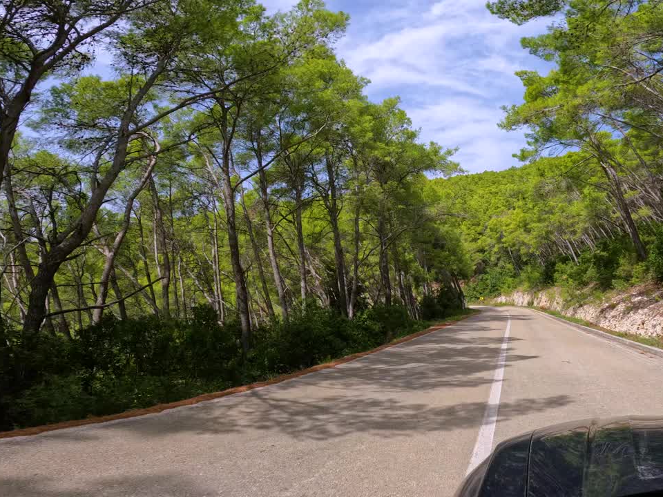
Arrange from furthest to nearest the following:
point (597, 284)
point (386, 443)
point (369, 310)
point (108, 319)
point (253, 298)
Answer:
1. point (253, 298)
2. point (597, 284)
3. point (369, 310)
4. point (108, 319)
5. point (386, 443)

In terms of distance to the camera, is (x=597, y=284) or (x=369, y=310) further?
(x=597, y=284)

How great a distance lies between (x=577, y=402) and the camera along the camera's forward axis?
5991mm

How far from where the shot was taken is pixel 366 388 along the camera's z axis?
26.2 feet

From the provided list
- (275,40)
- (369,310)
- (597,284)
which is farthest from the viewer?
(597,284)

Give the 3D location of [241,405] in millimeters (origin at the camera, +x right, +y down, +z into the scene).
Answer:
(-1339, 2369, 6760)

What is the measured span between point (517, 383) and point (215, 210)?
65.7ft

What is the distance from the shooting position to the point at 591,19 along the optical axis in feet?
32.5

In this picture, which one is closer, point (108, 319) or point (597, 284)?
point (108, 319)

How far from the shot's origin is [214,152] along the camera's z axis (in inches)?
783

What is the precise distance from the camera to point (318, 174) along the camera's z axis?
2176 cm

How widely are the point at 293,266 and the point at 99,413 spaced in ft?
89.1

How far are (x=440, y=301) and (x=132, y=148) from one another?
28.8 metres

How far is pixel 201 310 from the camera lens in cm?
1327

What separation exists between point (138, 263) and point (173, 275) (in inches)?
200

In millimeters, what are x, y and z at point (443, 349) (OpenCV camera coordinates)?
(3624, 3252, 13850)

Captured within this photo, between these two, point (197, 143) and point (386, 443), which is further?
point (197, 143)

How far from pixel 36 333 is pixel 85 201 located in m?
6.17

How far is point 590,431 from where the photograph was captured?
2170mm

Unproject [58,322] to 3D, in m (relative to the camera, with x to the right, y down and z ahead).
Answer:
(-12.36, 3.35, 21.15)

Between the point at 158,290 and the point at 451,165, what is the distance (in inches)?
1137

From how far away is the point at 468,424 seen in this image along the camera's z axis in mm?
5357

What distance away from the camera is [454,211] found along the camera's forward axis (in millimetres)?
24430
